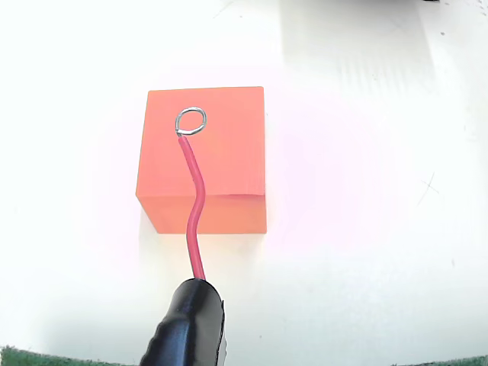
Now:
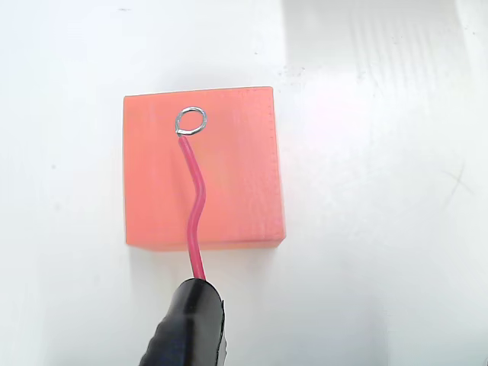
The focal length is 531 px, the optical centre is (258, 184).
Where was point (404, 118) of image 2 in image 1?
[380, 140]
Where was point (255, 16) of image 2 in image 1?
[260, 63]
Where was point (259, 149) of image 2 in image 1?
[248, 131]
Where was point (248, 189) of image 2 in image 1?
[237, 159]
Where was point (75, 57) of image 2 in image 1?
[111, 88]
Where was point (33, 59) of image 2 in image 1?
[77, 88]
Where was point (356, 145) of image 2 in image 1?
[338, 160]
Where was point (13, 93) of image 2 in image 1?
[57, 112]
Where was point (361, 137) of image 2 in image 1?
[342, 154]
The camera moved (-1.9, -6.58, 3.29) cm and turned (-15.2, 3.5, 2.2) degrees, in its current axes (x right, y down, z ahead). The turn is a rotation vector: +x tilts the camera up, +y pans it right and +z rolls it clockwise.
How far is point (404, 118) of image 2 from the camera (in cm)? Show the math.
Same point in image 1: (380, 140)
Lens distortion: too large to triangulate
Estimated depth: about 22.2 cm
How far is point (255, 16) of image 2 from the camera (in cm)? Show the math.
Same point in image 1: (260, 63)
Lens distortion: too large to triangulate
Estimated depth: about 23.2 cm
